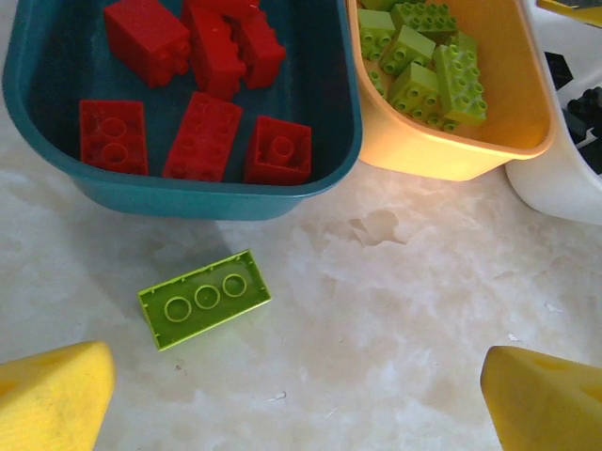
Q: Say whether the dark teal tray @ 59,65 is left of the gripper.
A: Yes.
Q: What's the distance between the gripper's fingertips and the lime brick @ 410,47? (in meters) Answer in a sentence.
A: The lime brick @ 410,47 is located 0.278 m from the end effector's fingertips.
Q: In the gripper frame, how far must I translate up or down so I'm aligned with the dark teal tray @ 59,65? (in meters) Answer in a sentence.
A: The vertical component of the dark teal tray @ 59,65's offset from the gripper axis, in the wrist image, is 0.065 m up.
